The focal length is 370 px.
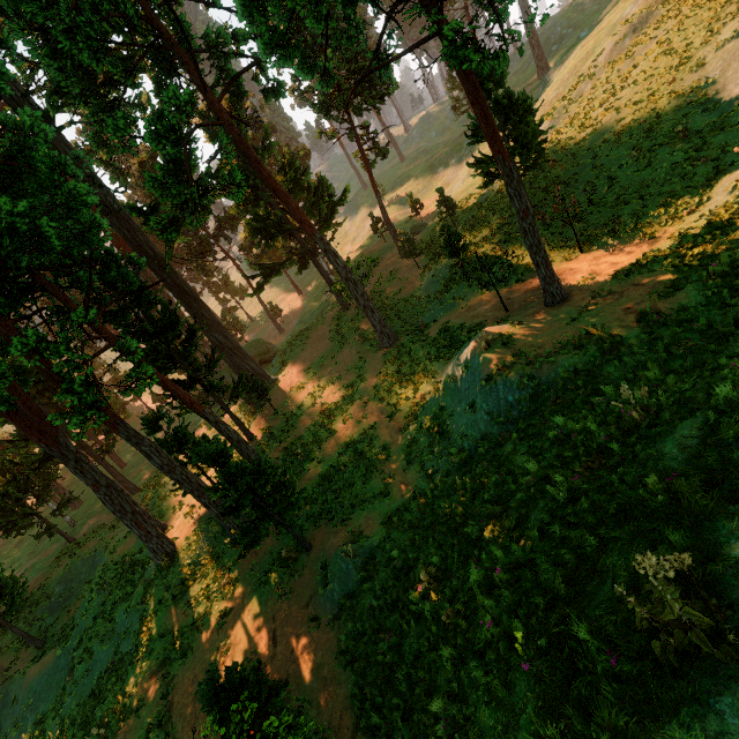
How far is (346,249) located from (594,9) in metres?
45.0

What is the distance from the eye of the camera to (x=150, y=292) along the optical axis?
20531 millimetres

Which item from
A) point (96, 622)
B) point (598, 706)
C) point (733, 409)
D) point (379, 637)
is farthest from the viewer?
point (96, 622)

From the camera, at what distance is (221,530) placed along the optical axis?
739 inches

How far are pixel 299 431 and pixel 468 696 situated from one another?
61.2 feet

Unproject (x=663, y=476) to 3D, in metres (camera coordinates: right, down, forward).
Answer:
(3.56, 1.30, 4.48)

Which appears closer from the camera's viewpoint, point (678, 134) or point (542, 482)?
point (542, 482)

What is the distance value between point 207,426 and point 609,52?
141 feet

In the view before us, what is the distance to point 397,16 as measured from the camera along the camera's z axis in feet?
233

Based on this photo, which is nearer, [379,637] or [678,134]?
[379,637]

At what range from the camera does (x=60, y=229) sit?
44.1ft

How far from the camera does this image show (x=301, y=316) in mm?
47188

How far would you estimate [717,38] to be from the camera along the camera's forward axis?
701 inches

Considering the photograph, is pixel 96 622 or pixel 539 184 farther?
pixel 539 184

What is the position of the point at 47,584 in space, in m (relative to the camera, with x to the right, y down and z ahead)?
(-22.55, 15.10, 25.91)

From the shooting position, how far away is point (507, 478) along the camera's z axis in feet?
29.8

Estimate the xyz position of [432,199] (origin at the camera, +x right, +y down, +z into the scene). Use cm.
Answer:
(797, -2156, 4678)

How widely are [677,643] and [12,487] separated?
1474 inches

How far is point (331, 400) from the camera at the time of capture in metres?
24.2

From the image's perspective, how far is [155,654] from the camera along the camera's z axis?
14.5 metres

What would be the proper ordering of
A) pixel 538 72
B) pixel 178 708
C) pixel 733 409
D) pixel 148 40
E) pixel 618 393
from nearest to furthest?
pixel 733 409, pixel 618 393, pixel 178 708, pixel 148 40, pixel 538 72

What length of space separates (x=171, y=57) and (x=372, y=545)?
25907mm

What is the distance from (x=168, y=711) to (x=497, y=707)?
14.1 metres
